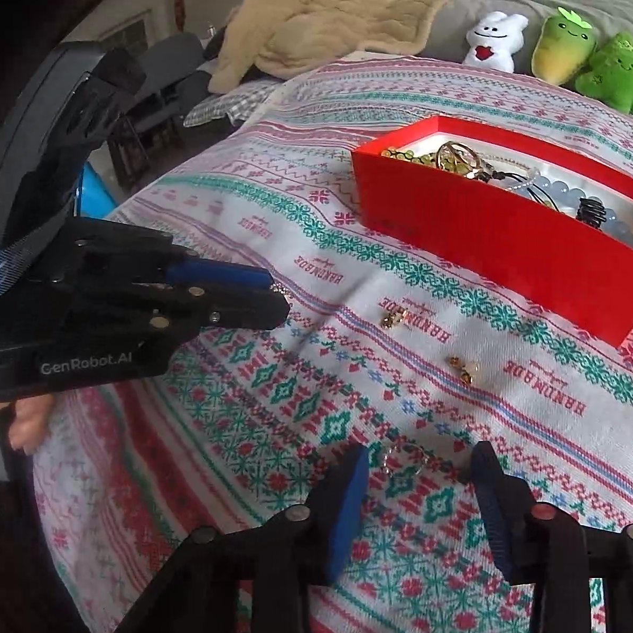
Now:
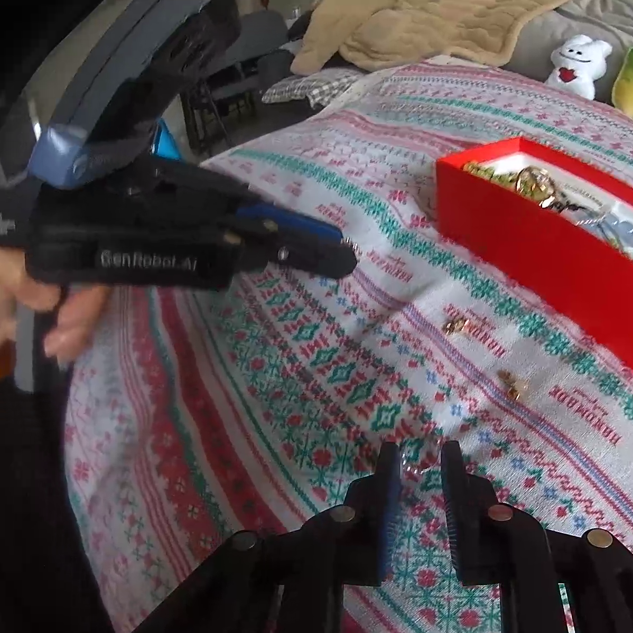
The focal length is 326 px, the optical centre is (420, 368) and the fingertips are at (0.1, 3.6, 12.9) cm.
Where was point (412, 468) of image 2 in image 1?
[373, 475]
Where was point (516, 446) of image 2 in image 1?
[477, 435]
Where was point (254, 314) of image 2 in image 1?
[189, 344]
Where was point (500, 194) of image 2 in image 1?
[422, 174]
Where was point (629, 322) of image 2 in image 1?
[576, 282]
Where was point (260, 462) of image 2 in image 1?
[217, 496]
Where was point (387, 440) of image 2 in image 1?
[341, 451]
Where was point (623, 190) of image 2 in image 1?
[552, 153]
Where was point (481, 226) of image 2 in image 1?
[406, 211]
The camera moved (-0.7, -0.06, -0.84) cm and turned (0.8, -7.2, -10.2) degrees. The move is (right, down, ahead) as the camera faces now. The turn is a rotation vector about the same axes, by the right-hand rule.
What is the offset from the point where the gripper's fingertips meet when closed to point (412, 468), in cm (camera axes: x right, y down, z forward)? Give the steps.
In image 1: (373, 475)
Lens distortion: too large to triangulate
Depth by eye ≈ 12.8 cm
Right of the camera ≈ -0.3 cm
Down from the camera ≈ 4.1 cm
Offset = (right, down, depth) - fingertips = (-0.3, 4.1, 12.8) - (0.1, 3.6, 12.9) = (-0.4, 0.5, -0.1) cm
Would the fingertips close on that exact spot? yes
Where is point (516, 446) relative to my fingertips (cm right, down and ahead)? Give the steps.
In image 1: (477, 435)
Lens distortion: small
With the camera's turn undone = (477, 435) rotated by (-0.8, 7.2, 10.2) degrees = (507, 455)
Disparity in x = 507 - 516 = -9 px, too small to triangulate
Depth by eye ≈ 13.0 cm
Right of the camera ≈ 4.0 cm
Down from the camera ≈ 3.3 cm
Offset = (right, down, depth) - fingertips = (4.0, 3.3, 13.0) - (0.1, 3.6, 12.9) = (3.9, -0.3, 0.1) cm
Would the fingertips close on that exact spot? maybe
